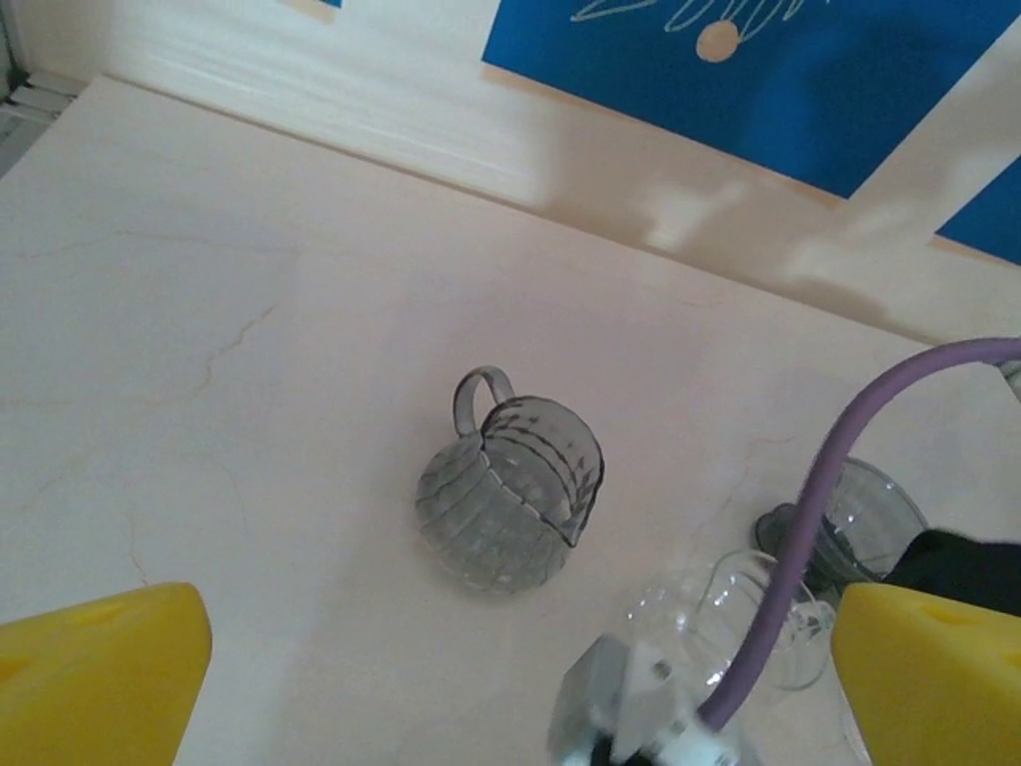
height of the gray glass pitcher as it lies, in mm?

around 96 millimetres

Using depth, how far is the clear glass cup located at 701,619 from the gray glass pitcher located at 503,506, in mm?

around 195 millimetres

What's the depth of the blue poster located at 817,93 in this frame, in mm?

around 578 millimetres

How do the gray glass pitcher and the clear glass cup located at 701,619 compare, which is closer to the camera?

the gray glass pitcher

